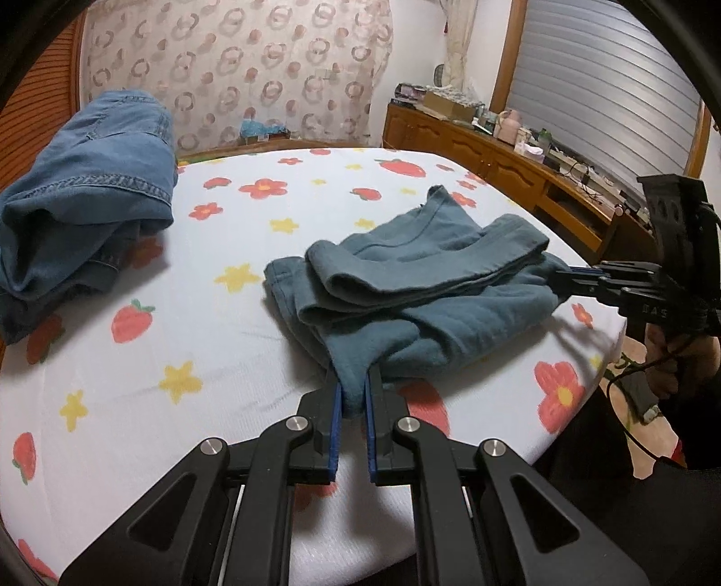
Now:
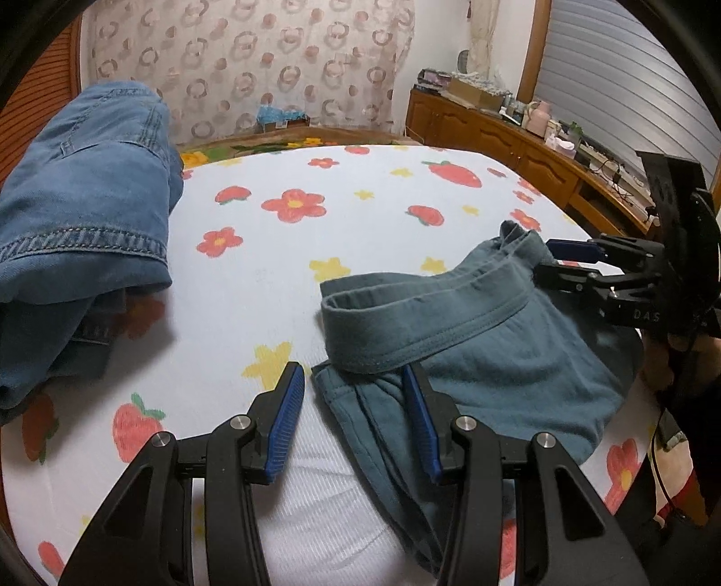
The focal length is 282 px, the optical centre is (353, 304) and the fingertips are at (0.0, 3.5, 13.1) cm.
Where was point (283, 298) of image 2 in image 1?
[249, 241]
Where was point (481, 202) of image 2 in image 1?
[420, 186]
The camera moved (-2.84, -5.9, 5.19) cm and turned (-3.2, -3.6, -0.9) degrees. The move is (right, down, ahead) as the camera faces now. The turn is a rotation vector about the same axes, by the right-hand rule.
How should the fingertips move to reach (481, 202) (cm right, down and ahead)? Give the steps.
Match in image 1: (420, 186)
Lens distortion: too large to triangulate
Depth ≈ 27.4 cm
Right of the camera ≈ 14.1 cm
Down from the camera ≈ -11.4 cm
Offset = (right, down, depth) - fingertips = (14.1, -11.4, 27.4) - (0.0, 3.5, 13.1) = (14.1, -14.9, 14.3) cm
Would closing now pinch that exact spot? no
